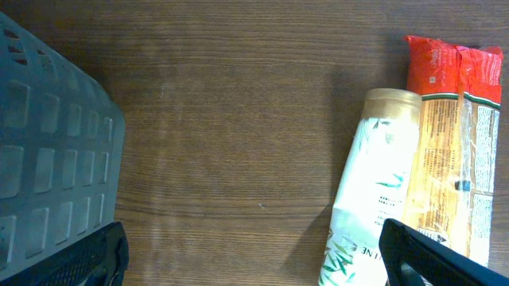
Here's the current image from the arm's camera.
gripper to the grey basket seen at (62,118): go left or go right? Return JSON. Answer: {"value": "left"}
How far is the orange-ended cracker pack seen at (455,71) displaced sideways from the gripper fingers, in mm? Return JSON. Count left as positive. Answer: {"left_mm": -180}
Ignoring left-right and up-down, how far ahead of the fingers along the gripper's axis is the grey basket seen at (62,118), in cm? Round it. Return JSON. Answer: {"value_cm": 9}
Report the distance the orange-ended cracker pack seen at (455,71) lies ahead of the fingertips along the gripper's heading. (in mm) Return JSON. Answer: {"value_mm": 164}
